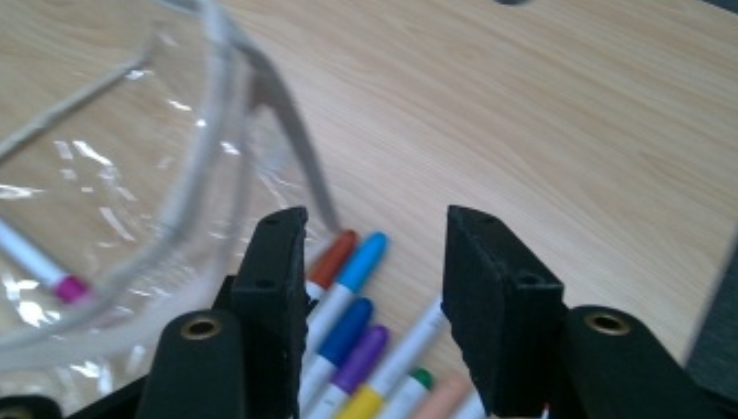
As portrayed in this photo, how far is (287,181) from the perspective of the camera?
1.178 ft

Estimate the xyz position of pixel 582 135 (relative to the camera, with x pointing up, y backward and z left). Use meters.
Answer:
(0.058, -0.388, -0.167)

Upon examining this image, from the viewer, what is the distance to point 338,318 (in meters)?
0.305

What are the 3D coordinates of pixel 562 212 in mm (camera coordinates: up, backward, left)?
(-2, -358, -140)

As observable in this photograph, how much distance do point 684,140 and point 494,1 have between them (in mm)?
201

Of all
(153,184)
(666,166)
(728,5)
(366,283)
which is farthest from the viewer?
(728,5)

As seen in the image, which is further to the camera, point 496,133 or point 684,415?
point 496,133

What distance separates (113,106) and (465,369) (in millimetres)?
340

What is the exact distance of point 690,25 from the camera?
446 millimetres

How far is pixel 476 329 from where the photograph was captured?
0.269 ft

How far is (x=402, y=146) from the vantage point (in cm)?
37.8

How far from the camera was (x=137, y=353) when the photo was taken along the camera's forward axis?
29.9 cm

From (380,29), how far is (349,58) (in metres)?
0.043

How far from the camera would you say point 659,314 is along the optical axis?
1.075ft

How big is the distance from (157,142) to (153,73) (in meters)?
0.072

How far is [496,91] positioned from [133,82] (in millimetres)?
307

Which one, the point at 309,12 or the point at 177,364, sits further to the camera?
the point at 309,12

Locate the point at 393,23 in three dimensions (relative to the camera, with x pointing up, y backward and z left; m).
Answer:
(0.168, -0.435, -0.021)

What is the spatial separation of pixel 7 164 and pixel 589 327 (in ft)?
1.410

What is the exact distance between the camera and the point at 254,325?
0.071 meters

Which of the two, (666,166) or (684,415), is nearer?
(684,415)

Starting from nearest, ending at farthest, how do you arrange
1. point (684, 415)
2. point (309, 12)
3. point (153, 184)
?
point (684, 415)
point (153, 184)
point (309, 12)

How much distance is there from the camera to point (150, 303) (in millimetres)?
314
